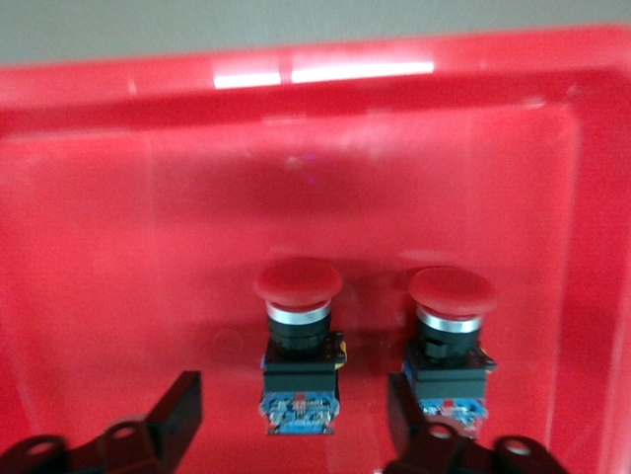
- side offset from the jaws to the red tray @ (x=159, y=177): left by 2.5 in
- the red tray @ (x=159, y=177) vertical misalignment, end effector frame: up by 3.6 in
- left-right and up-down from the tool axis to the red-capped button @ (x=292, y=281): left by 0.1 in / up by 1.7 in
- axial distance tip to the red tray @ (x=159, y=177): 0.8 in
